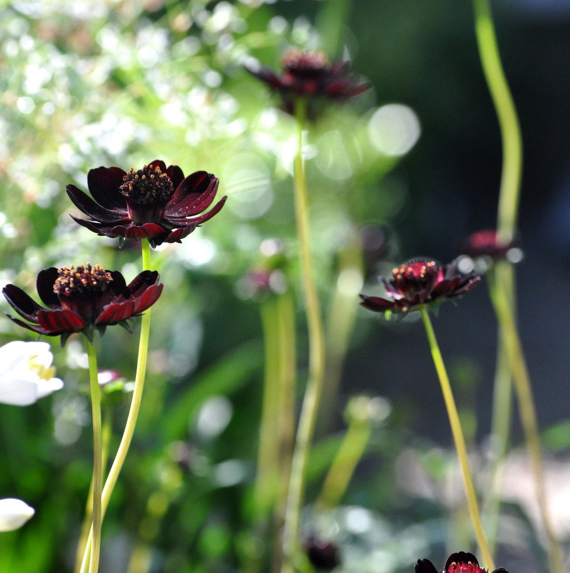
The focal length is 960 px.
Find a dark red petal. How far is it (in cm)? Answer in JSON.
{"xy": [198, 218], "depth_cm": 24.7}
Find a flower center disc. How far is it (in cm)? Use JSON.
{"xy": [81, 281], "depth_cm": 24.3}
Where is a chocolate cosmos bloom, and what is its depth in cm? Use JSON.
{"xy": [82, 300], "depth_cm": 24.0}
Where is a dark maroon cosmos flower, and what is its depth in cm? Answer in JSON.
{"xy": [146, 201], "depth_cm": 25.8}
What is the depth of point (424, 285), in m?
0.276
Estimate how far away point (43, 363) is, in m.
0.245
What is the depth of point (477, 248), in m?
0.378
